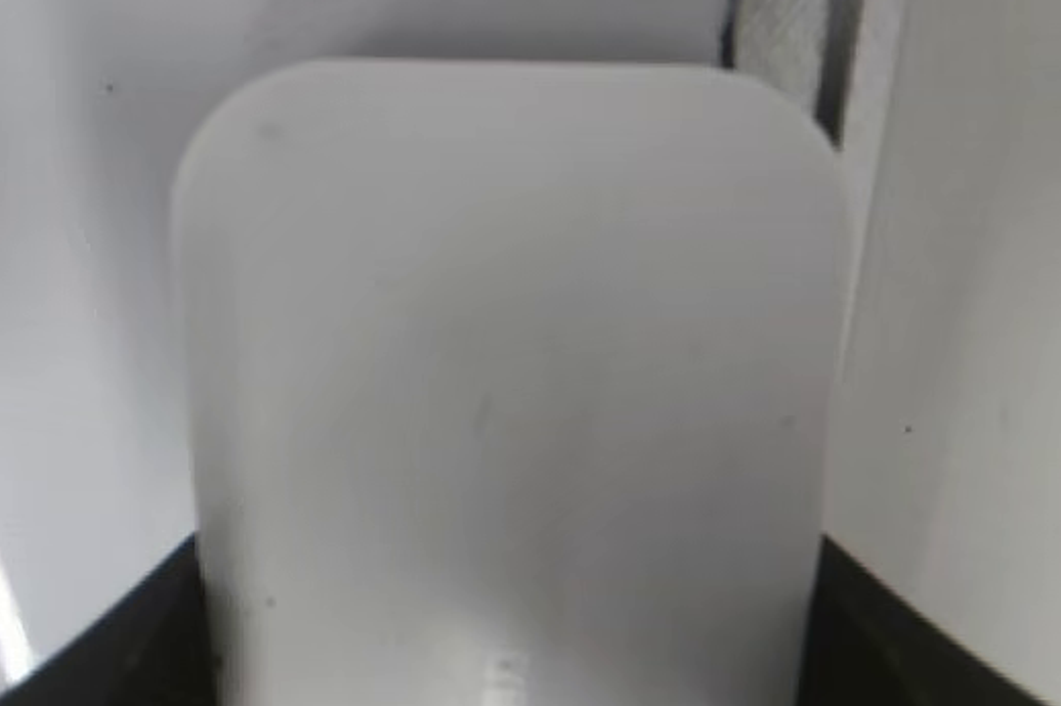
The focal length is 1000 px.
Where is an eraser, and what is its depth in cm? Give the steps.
Pixel: (506, 434)
Edge pixels: (197, 483), (820, 483)
Span in pixels = 820 - 197 = 623 px
True span ≈ 5.9 cm
Depth = focal length × true span / span in pixels = 1000 × 5.9 / 623 = 9.5 cm
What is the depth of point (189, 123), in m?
0.120
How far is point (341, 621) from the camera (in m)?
0.098
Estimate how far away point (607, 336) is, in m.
0.090
